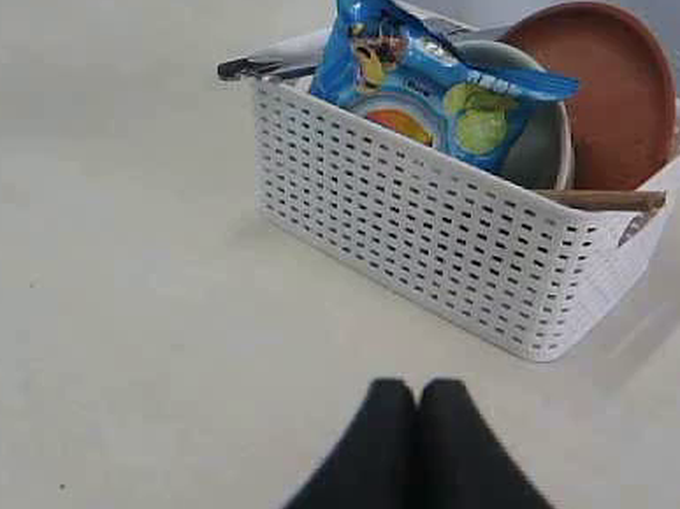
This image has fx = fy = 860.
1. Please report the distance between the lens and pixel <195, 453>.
about 35.5 cm
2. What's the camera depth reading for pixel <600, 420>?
about 38.3 cm
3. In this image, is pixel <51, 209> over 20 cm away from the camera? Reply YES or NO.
YES
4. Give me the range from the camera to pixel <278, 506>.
about 33.6 cm
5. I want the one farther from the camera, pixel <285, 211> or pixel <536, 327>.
pixel <285, 211>
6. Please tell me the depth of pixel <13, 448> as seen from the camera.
about 35.4 cm
